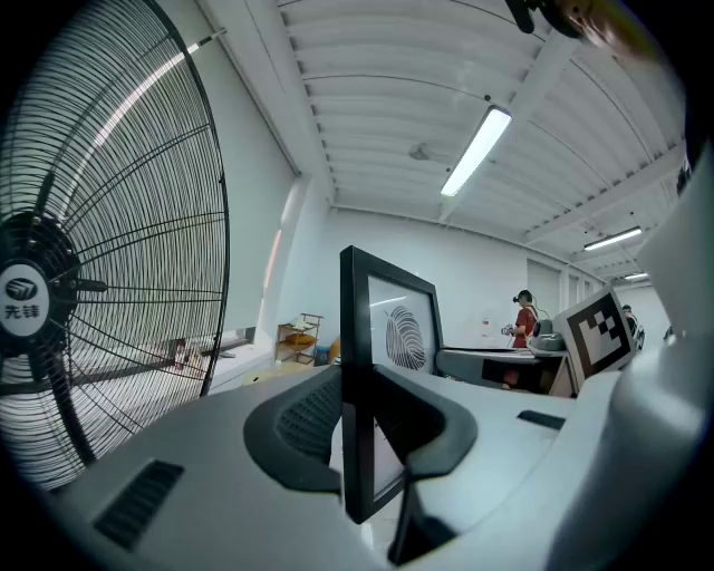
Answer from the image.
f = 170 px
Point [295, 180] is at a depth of 218 centimetres.
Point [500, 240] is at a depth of 317 centimetres.
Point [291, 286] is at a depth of 233 centimetres.
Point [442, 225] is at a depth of 326 centimetres.
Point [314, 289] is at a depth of 322 centimetres.
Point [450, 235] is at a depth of 323 centimetres.
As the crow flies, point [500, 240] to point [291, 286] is 444 centimetres.
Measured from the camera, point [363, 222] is 333 centimetres away.
